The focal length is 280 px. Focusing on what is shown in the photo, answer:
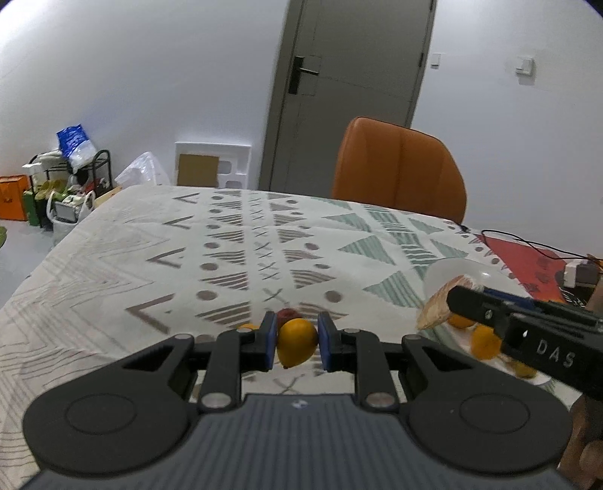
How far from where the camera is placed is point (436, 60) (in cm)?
126.0

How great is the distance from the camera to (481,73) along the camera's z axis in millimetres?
941

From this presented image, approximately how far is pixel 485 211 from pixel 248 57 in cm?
146.7

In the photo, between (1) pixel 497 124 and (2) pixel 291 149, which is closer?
(1) pixel 497 124

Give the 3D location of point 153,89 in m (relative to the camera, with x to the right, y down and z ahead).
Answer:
(-0.865, -0.963, 1.290)

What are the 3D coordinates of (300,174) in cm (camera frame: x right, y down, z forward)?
(0.8, -48.8, 172.3)

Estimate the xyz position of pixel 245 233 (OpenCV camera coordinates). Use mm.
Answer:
(-72, -25, 369)

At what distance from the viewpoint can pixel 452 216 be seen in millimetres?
808

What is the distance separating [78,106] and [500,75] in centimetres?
237.5

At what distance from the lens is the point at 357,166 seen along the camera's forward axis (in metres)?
0.693

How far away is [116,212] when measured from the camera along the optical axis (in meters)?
0.360

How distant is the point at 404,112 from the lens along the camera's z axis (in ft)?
5.140

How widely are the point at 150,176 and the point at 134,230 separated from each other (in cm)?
126.2

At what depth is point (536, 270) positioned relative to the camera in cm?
48.3

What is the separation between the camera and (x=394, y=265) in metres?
0.364

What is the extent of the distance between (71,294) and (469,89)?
163.0 cm

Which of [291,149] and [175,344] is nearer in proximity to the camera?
[175,344]

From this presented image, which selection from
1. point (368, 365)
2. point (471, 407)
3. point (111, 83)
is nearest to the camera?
point (471, 407)

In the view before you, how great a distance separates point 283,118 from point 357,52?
2.056ft

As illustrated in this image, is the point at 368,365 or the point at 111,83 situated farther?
the point at 111,83

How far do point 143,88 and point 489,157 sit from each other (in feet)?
6.179

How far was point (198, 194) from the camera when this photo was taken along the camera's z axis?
449mm

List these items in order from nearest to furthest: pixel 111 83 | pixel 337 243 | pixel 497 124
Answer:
pixel 337 243, pixel 497 124, pixel 111 83
